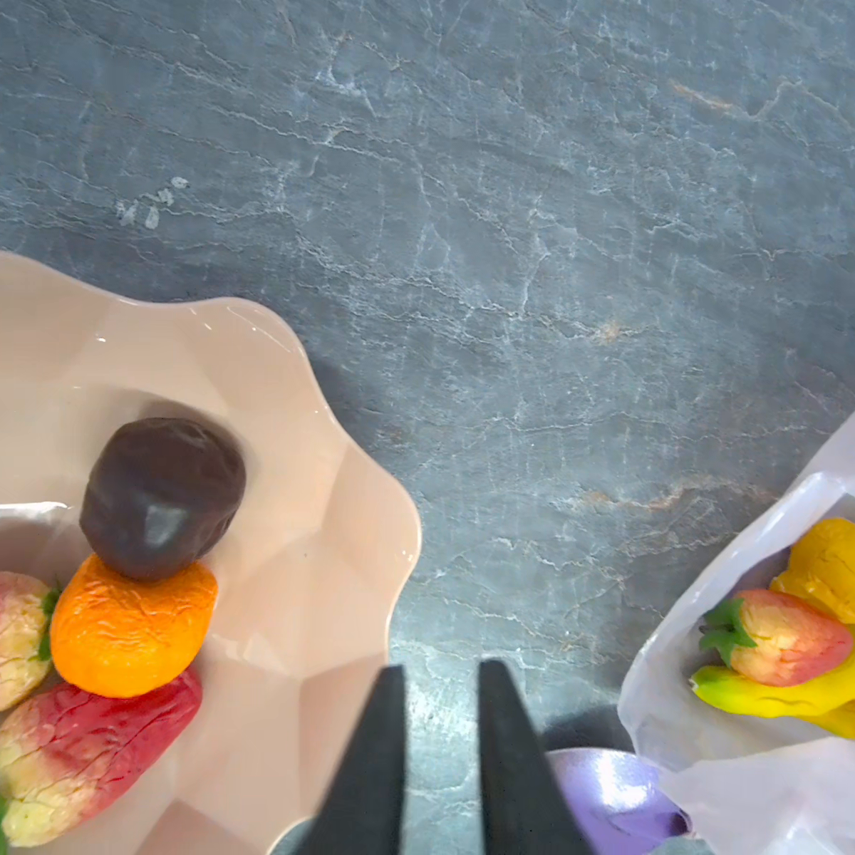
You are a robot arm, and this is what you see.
The dark ball right of jaws? (yes/no) no
With the dark ball as reference, answer right or left: where is the strawberry located at (785, 643) in the image? right
does moving the strawberry located at (785, 643) to the dark ball mean bringing it closer to the camera or farther from the camera? closer
The strawberry located at (785, 643) is where the orange fruit located at (133, 628) has to end up. Which way does it move, left or right? right
Would you say the strawberry located at (785, 643) is farther from the viewer than the orange fruit located at (133, 628), or closer to the viewer? farther
